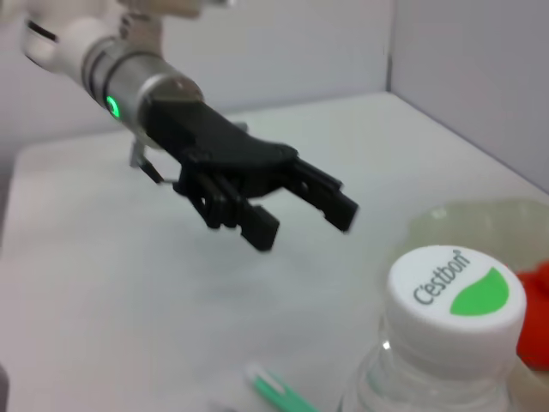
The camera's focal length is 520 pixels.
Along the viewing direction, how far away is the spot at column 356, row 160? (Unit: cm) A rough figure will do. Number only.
70

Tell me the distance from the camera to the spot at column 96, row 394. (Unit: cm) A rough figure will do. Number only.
39

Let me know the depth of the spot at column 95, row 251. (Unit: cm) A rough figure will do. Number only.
54

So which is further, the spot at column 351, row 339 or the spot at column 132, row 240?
spot at column 132, row 240

